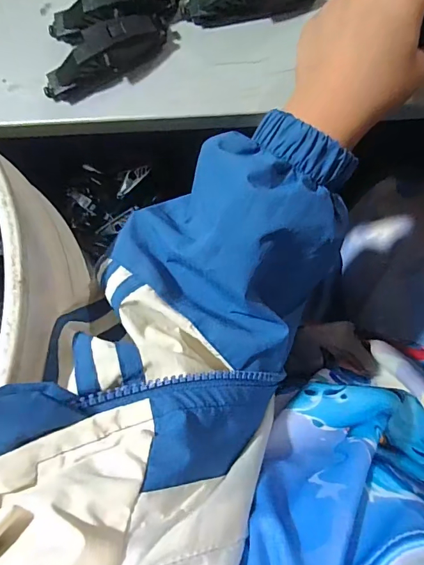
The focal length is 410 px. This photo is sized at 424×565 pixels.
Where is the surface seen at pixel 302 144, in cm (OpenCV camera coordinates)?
(4.3, -6.5, 19.3)

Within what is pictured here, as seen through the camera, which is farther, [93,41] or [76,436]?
[93,41]

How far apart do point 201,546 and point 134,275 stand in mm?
116

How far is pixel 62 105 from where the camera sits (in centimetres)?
25.7

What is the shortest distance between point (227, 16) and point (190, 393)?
21.5 centimetres

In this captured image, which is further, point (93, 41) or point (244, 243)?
point (93, 41)

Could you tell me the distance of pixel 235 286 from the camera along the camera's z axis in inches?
7.24

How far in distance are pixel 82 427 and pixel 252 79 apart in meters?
0.21

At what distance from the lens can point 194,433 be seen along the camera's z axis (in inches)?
6.21

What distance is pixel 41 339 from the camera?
0.19 metres

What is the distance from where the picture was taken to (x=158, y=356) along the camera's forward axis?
0.18 meters

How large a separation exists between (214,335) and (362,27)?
15.6 cm

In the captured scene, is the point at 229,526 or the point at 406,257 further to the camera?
the point at 406,257

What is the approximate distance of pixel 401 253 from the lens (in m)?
0.37

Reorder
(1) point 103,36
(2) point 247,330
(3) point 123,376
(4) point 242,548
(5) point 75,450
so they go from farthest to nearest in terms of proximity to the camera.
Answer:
(1) point 103,36, (2) point 247,330, (3) point 123,376, (5) point 75,450, (4) point 242,548

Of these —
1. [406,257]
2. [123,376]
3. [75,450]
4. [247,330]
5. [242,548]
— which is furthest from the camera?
[406,257]

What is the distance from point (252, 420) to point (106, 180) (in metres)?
0.59

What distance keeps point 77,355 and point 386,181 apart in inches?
13.03

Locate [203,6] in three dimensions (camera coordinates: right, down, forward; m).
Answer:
(-0.005, -0.160, 0.237)

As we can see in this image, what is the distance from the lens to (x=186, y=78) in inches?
9.86

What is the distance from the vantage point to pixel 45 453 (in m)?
0.15

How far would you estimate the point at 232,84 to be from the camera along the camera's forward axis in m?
0.25

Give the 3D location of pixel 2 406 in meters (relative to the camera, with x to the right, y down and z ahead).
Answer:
(-0.072, 0.043, 0.144)
